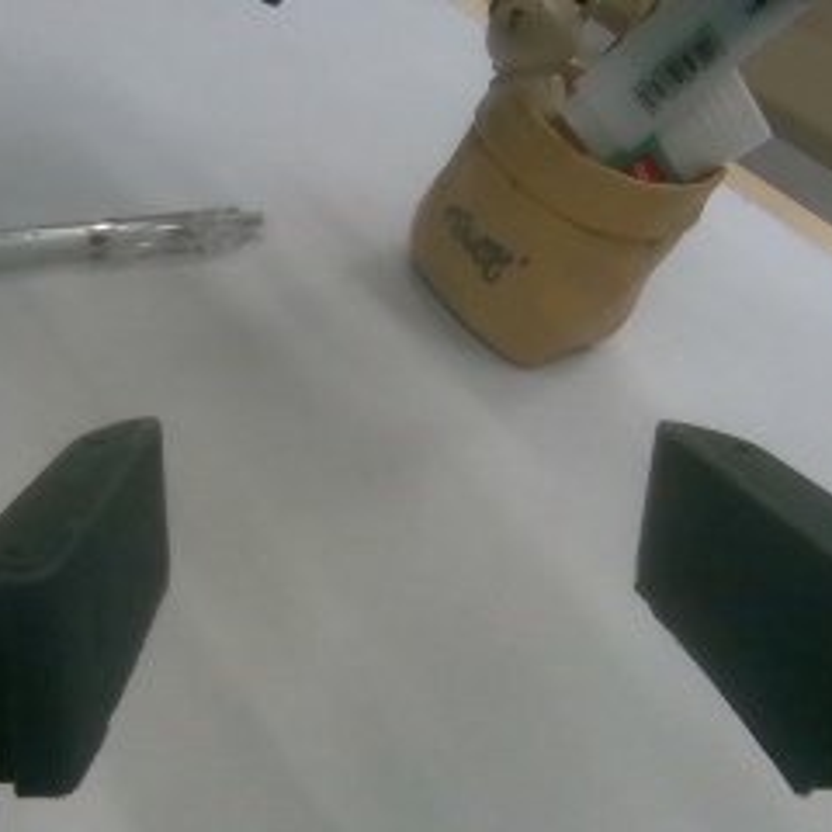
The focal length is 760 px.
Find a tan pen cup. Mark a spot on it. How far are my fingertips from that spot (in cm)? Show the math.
Where the fingertips would meet: pixel (394, 474), depth ≈ 11.2 cm
Tan pen cup: pixel (542, 237), depth ≈ 23.1 cm
Ahead = object depth − fingertip depth = 23.1 − 11.2 = 11.9 cm
Right of the fingertips ≈ 5.5 cm
Down from the fingertips ≈ -6.4 cm
Distance = √(ahead² + right² + down²) = √(11.9² + 5.5² + (-6.4)²) = 14.6 cm
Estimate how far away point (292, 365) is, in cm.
23.8
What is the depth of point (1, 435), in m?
0.196
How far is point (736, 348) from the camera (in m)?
0.308
